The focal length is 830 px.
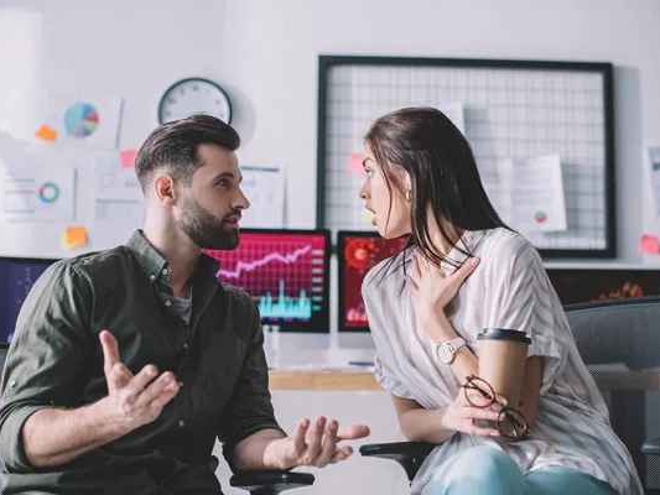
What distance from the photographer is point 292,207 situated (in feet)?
9.48

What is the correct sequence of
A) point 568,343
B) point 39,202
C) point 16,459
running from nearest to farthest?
point 16,459
point 568,343
point 39,202

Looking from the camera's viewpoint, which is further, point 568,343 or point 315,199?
point 315,199

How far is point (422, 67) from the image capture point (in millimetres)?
2937

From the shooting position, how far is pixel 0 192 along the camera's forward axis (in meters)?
2.84

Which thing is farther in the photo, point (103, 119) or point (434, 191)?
point (103, 119)

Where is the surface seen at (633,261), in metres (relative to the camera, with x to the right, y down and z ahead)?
(1.08, 0.05, 2.94)

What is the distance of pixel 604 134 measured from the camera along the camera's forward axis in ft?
9.71

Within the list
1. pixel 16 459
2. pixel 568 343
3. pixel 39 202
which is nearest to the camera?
pixel 16 459

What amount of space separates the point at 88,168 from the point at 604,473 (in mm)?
2088

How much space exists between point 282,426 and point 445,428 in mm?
1511

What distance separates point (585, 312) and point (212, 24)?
1759 millimetres

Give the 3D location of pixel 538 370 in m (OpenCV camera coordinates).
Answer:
(0.36, 0.21, 1.42)

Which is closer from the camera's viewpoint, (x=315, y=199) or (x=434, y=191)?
(x=434, y=191)

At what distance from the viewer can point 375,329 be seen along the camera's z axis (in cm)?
165

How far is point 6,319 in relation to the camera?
8.29 feet

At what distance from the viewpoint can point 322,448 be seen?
1.26 m

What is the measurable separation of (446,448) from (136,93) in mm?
1882

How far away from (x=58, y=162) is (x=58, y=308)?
1.64 meters

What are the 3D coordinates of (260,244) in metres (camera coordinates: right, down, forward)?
(-0.22, -0.01, 2.62)

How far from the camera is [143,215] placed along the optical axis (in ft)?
9.41

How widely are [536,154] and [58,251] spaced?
5.59 feet

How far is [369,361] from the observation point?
2737 mm
